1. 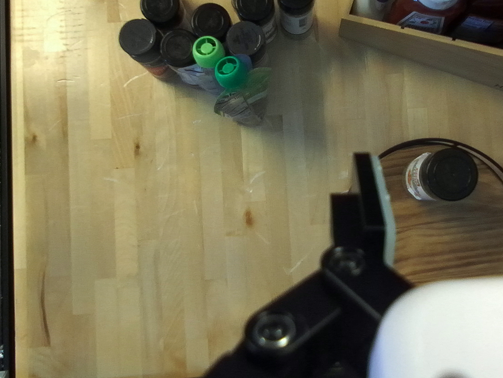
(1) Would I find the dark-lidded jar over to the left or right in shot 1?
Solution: left
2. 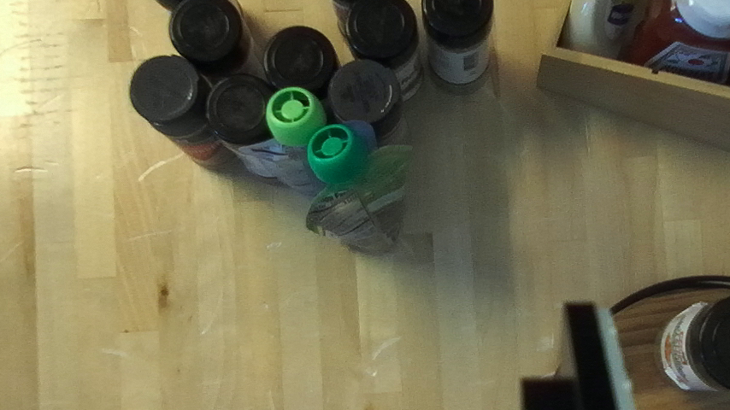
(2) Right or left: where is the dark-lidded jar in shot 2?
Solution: left
